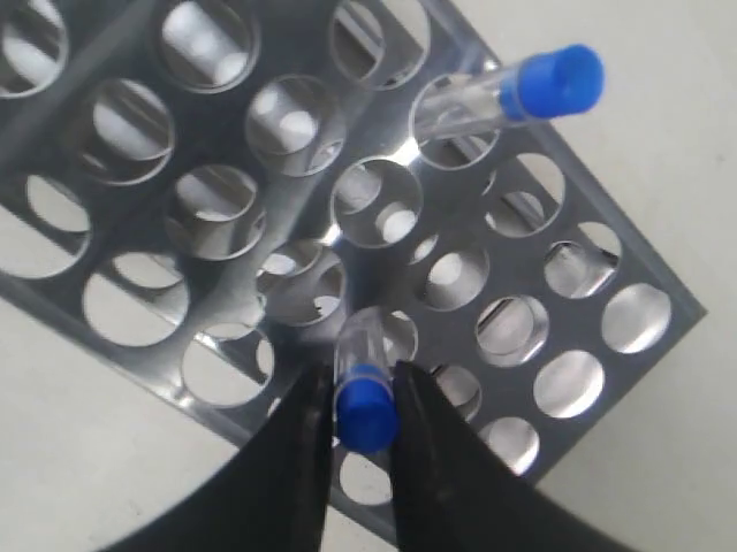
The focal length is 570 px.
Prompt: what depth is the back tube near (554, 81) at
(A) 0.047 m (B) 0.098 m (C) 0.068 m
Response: B

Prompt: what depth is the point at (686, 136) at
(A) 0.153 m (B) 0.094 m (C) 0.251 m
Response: C

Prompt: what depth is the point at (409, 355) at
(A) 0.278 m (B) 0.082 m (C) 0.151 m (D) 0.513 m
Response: C

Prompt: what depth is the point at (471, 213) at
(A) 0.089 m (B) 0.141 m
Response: B

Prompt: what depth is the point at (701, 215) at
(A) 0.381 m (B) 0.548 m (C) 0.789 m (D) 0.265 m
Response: D

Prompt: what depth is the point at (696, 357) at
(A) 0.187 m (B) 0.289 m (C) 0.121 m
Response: B

